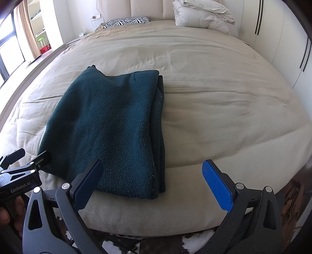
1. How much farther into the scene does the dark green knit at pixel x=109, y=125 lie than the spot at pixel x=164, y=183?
29 millimetres.
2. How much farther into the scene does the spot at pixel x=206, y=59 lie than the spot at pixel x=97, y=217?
282 millimetres.
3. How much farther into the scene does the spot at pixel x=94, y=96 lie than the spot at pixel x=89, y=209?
83 millimetres.
